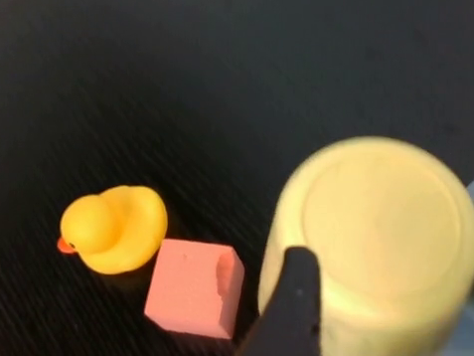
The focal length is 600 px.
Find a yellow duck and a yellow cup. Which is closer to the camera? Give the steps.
Yellow duck: at (111, 247), depth ≈ 30.1 cm
Yellow cup: at (386, 217), depth ≈ 18.4 cm
Depths: 18.4 < 30.1
Closer: yellow cup
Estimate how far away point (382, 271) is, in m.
0.17
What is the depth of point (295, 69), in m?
0.36
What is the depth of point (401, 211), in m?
0.18
